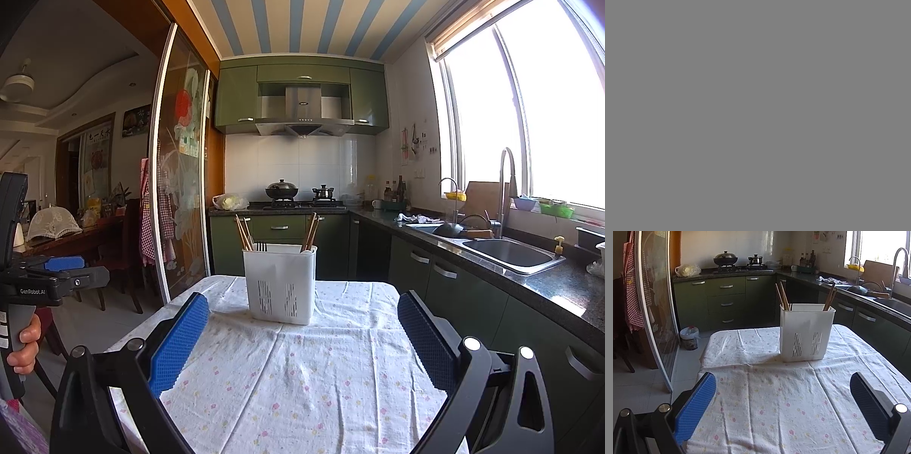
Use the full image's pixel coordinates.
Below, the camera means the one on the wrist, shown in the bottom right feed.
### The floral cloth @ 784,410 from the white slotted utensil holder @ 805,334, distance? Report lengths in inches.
8.1in

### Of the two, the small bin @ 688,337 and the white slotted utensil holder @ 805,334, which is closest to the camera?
the white slotted utensil holder

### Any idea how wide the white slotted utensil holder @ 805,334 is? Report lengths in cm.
14.2cm

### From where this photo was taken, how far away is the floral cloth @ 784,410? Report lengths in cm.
31.5cm

